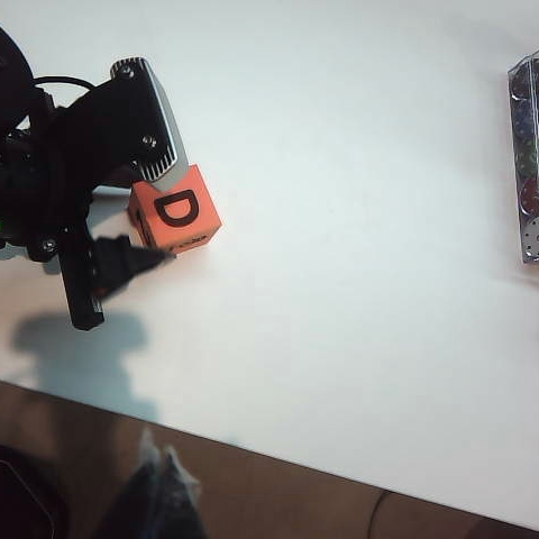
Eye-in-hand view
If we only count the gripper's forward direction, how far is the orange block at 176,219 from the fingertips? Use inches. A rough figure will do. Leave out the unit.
11
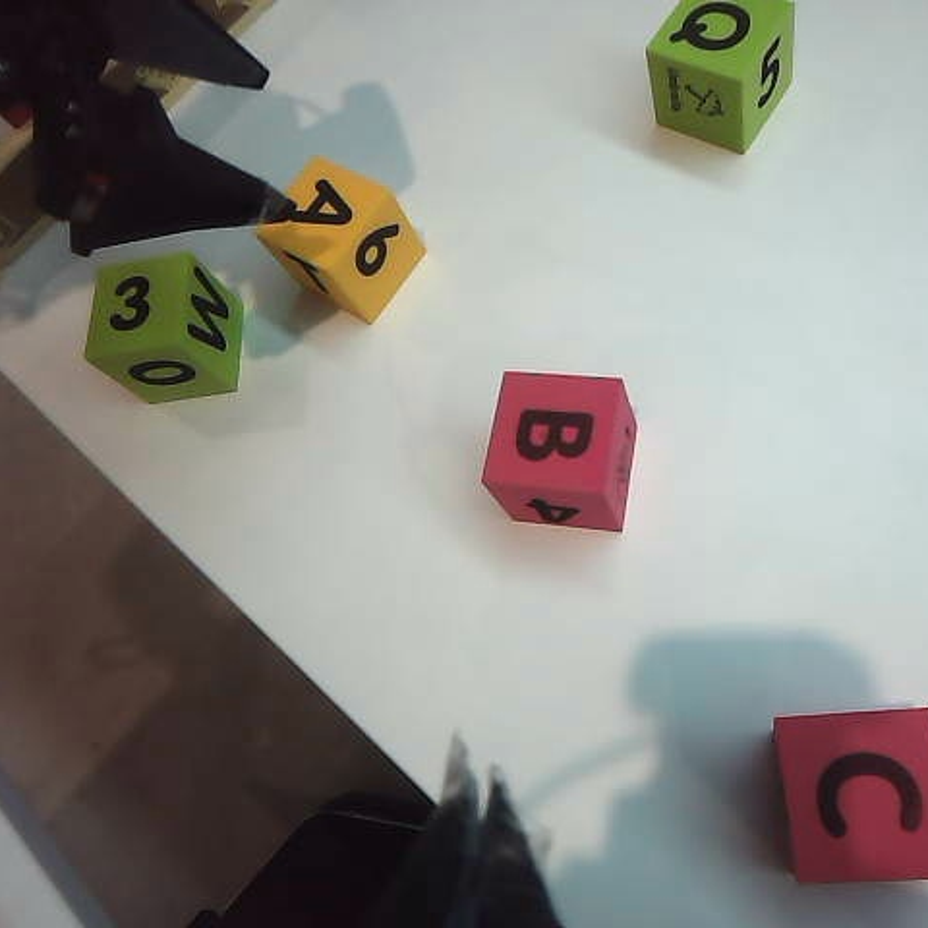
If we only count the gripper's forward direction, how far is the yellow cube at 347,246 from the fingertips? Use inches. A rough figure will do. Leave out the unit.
13
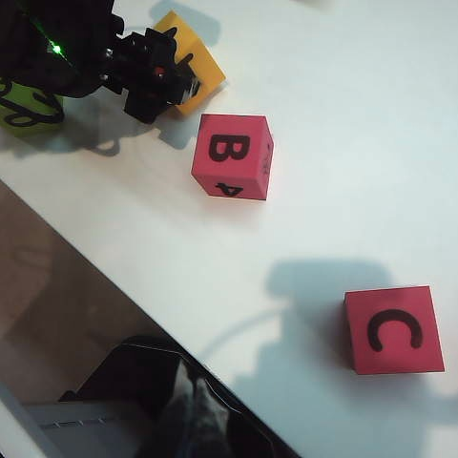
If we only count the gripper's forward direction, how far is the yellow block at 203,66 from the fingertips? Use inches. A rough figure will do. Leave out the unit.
13
